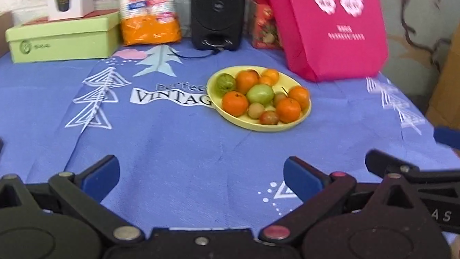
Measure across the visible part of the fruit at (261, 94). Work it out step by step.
Physical size ≈ 4.5 cm
Opposite edges: (247, 92), (274, 97)
Size in pixels = sqrt((274 - 247)^2 + (97 - 92)^2) = 27 px
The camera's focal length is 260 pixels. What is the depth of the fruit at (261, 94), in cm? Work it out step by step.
Distance from the camera = focal length * physical size / size in pixels = 260 * 4.5 / 27 = 43.3 cm
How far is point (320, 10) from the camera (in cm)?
50.4
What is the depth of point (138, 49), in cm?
59.5
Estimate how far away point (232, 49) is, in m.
0.607
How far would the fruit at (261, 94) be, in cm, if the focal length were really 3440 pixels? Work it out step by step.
Distance from the camera = focal length * physical size / size in pixels = 3440 * 4.5 / 27 = 573.3 cm
